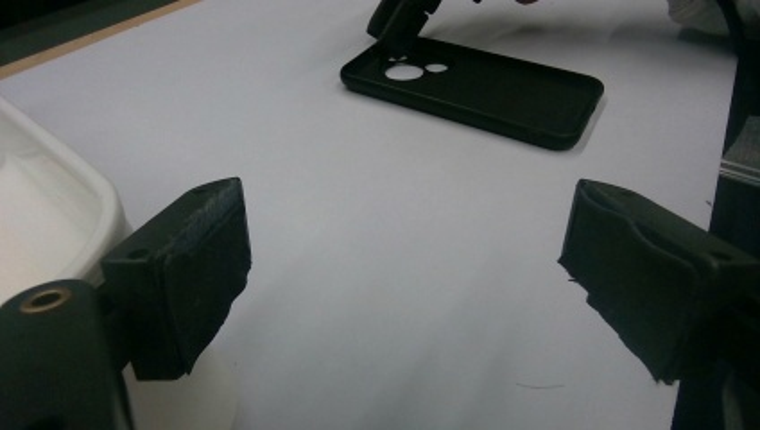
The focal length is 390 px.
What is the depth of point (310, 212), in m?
0.201
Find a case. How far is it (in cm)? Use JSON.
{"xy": [500, 85], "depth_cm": 27.7}
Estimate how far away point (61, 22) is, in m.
1.344
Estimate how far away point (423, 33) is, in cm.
35.3
